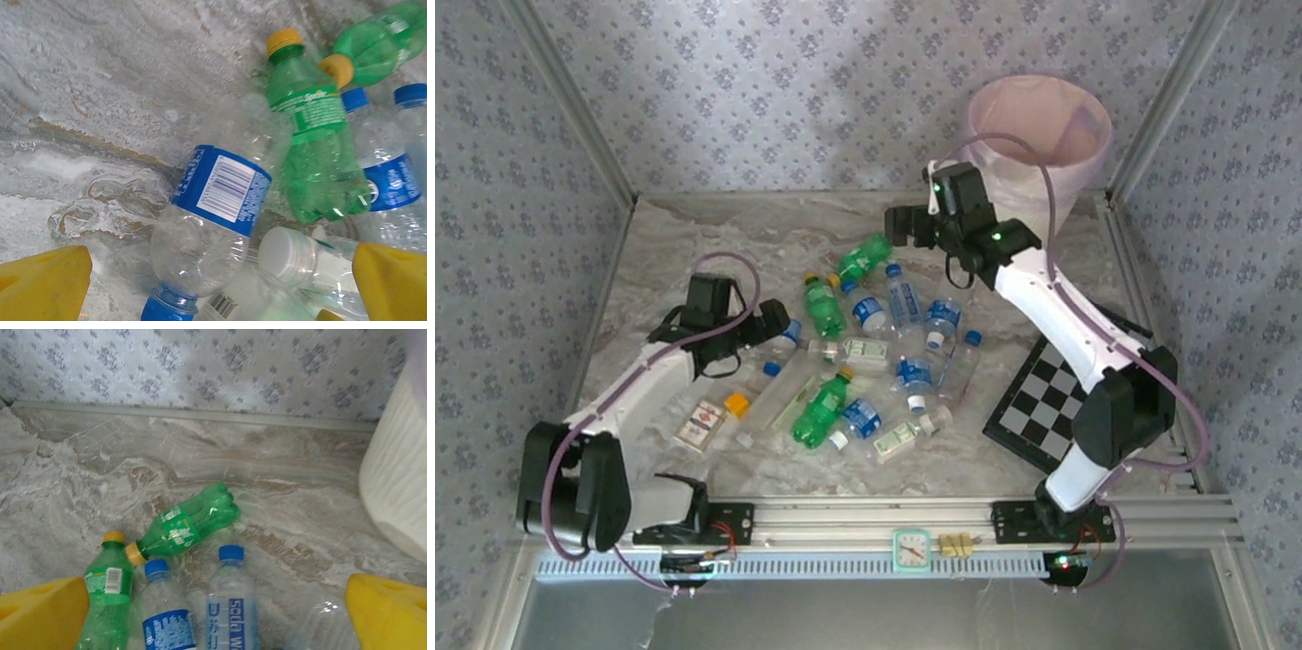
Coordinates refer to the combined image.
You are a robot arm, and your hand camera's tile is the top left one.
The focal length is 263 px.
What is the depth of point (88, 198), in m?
0.17
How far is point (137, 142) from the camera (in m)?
0.19
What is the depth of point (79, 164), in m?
0.17
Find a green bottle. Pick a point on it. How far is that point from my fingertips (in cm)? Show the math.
Where the fingertips would meet: at (220, 259), depth ≈ 9.3 cm
Green bottle: at (310, 147), depth ≈ 19.1 cm
Ahead = object depth − fingertip depth = 19.1 − 9.3 = 9.8 cm
Right of the fingertips ≈ 6.7 cm
Down from the fingertips ≈ -4.5 cm
Total distance = √(ahead² + right² + down²) = √(9.8² + 6.7² + (-4.5)²) = 12.7 cm
